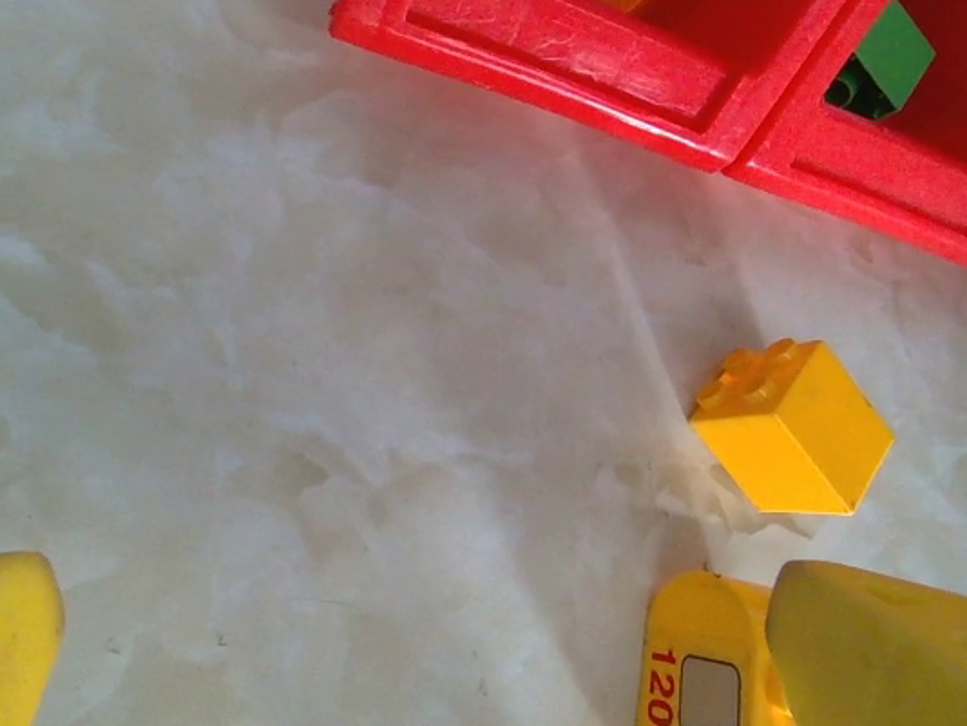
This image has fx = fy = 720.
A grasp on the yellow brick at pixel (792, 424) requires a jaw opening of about 5.3 cm.
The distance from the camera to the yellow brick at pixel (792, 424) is 19.1 cm.
